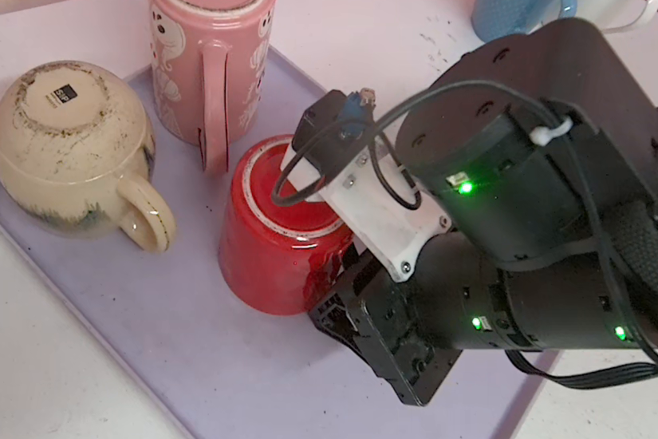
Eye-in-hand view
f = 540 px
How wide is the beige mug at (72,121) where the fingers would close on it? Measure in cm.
Roughly 9.4 centimetres
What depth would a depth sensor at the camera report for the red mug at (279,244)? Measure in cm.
Roughly 31.1 centimetres
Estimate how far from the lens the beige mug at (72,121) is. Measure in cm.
Roughly 31.6 centimetres
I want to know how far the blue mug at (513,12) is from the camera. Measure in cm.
Roughly 50.1 centimetres
